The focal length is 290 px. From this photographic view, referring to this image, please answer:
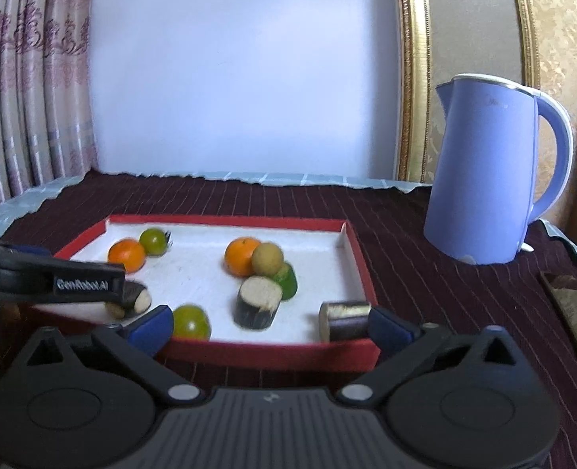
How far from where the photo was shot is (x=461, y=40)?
543 mm

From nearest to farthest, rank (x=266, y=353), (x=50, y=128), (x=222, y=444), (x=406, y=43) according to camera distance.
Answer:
(x=222, y=444), (x=266, y=353), (x=406, y=43), (x=50, y=128)

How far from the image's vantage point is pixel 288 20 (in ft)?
2.370

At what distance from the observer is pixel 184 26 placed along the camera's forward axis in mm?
791

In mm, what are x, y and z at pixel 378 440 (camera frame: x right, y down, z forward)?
(17, 37, 42)

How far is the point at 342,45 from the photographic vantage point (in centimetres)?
72.1

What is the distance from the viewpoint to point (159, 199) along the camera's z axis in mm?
511

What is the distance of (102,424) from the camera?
3.9 cm

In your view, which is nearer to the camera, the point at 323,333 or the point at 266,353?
the point at 266,353

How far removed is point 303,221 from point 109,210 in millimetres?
366

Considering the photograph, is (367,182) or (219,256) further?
(367,182)

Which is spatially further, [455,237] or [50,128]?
[50,128]

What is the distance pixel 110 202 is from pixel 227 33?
66.8cm

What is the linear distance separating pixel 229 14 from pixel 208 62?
7.18 inches

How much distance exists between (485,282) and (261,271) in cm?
24.5

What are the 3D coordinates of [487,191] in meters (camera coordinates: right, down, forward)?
(0.236, -0.050, 0.290)

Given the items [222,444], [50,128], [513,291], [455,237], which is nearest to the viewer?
[222,444]

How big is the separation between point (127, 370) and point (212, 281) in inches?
8.83

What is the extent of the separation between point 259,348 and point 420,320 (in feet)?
0.478

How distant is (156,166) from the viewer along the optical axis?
1.038 meters

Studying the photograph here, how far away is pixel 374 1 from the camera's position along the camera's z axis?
635mm

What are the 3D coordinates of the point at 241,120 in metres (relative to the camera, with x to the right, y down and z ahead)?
(-0.147, -0.366, 0.896)

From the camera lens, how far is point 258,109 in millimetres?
866
